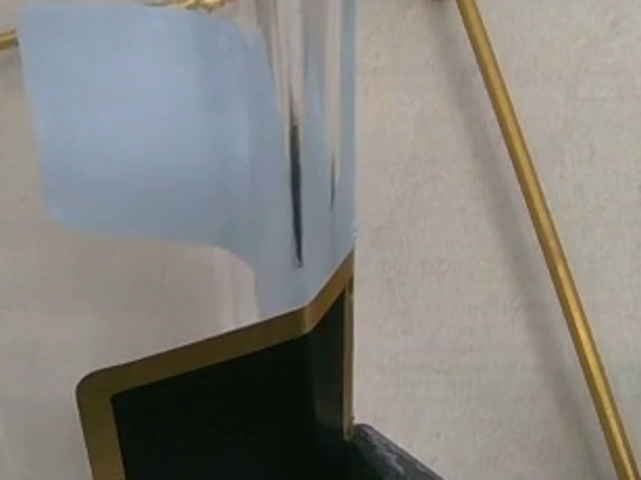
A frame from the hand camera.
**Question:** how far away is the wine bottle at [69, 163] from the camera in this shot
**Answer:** Close to 8.8 cm.

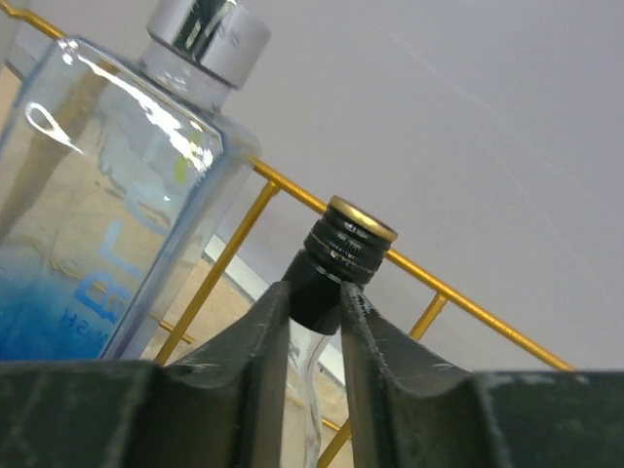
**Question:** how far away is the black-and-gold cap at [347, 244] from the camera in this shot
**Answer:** Close to 14.6 cm.

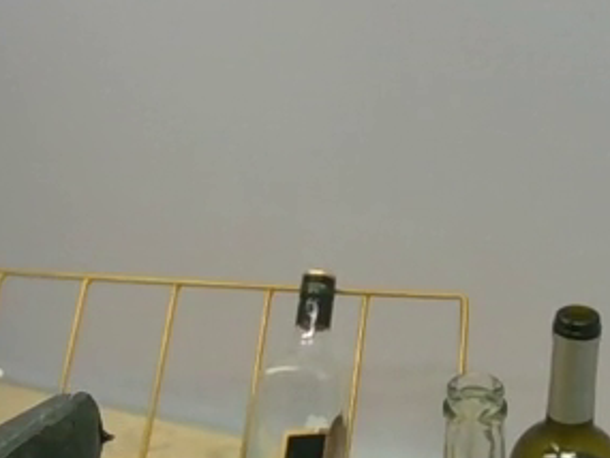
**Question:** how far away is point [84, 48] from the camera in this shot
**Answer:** Close to 93.5 cm.

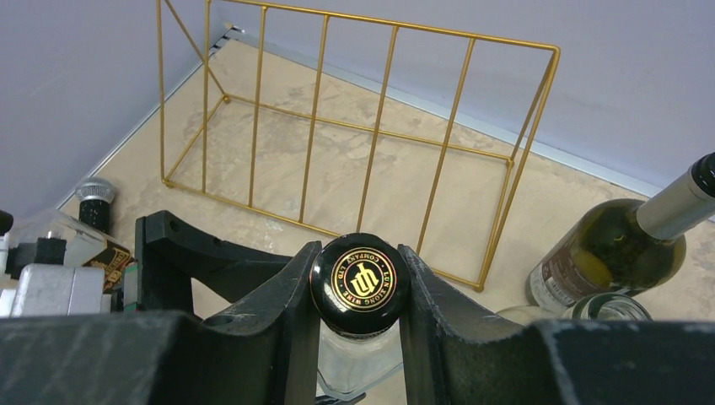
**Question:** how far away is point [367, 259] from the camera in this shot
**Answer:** Close to 11.0 cm.

